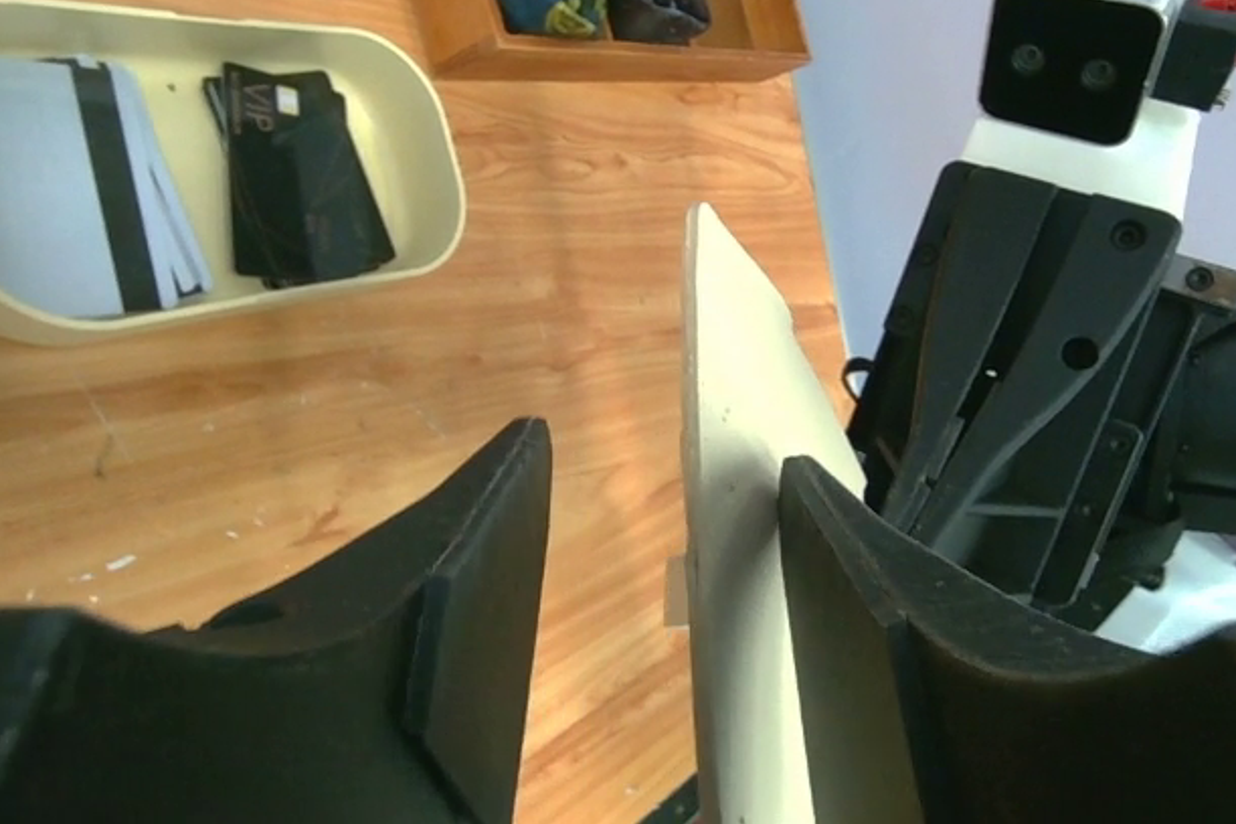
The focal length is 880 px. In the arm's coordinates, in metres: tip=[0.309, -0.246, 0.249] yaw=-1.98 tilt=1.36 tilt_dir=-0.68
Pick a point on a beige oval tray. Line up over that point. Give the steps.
Beige oval tray: at (174, 47)
Going straight down, the gripper lands at: (667, 463)
Gap right in the picture ≈ -0.028 m
Gap up in the picture ≈ 0.176 m
Picture right, in the arm's axes = (cos(yaw), sin(yaw)) = (cos(-1.98), sin(-1.98)) = (-0.398, -0.917)
Picture up, in the arm's axes = (-sin(yaw), cos(yaw)) = (0.917, -0.398)
Move = gap right · picture right + gap up · picture up = -0.028 · (-0.398, -0.917) + 0.176 · (0.917, -0.398) = (0.173, -0.044) m
Goal = tip + move = (0.309, -0.246) + (0.173, -0.044) = (0.482, -0.290) m
Length of the move = √(0.173² + (-0.044)²) = 0.179 m
Lined up to begin with (within 0.02 m)? 0.179 ≥ 0.02, so no
